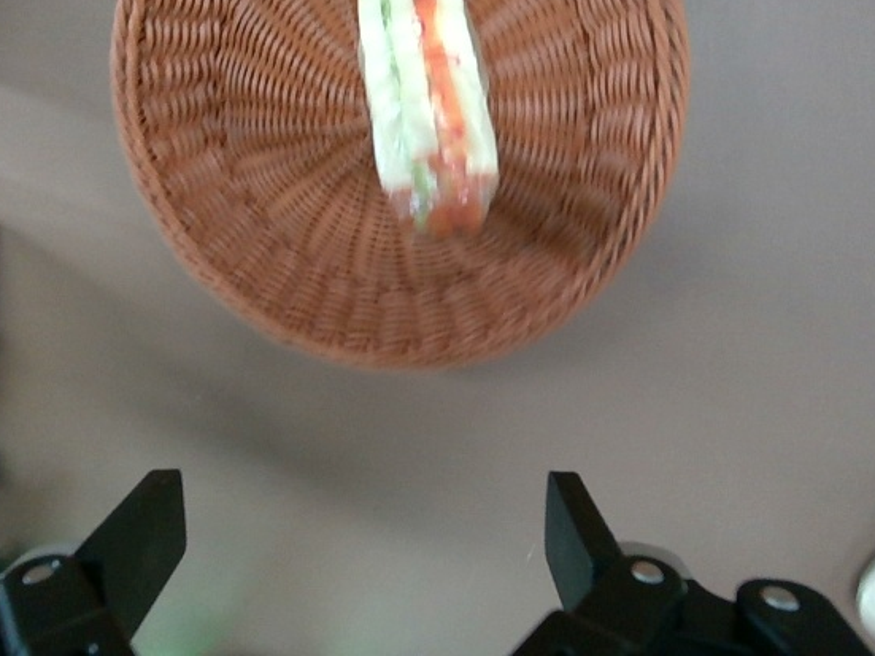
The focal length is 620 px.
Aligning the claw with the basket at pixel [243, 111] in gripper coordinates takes 3 inches left and 5 inches up.
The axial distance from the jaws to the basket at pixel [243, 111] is 9 inches.
